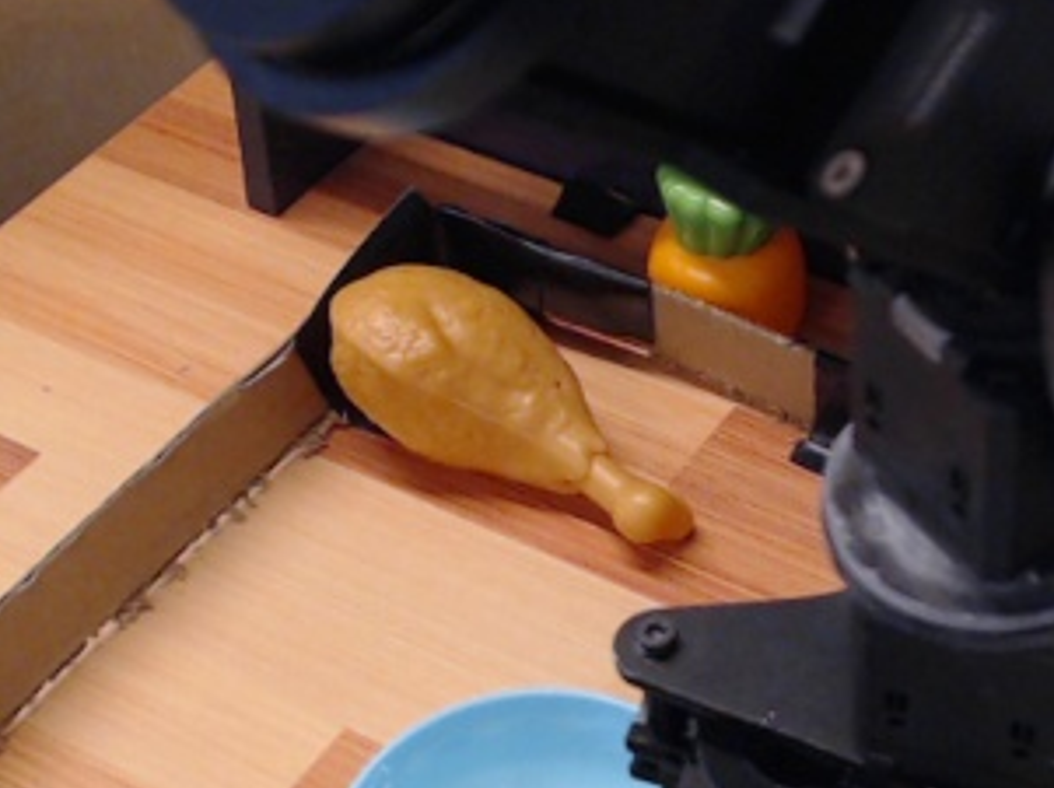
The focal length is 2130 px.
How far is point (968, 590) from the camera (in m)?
0.237
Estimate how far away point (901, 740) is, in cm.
27.0
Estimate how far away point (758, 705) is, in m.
0.285
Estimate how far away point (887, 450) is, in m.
0.241
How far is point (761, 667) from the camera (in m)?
0.289
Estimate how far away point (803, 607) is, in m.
0.296
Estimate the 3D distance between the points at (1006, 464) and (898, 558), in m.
0.026
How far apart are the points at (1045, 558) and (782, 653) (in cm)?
6.4
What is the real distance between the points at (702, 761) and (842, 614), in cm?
2.8
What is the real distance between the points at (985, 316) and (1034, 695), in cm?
5.6
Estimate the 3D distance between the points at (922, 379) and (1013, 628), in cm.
3.0
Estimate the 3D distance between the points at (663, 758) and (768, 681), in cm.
2.4
